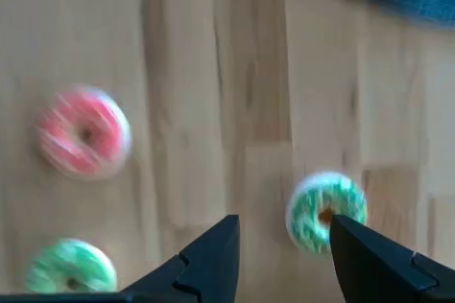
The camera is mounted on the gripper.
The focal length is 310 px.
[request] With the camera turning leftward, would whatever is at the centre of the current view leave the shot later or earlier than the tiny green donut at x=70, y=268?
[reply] earlier
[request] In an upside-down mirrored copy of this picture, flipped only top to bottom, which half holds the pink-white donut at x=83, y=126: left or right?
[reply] left
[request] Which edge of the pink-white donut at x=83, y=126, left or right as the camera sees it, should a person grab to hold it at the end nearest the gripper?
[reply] right
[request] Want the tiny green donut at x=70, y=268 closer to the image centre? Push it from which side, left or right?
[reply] left
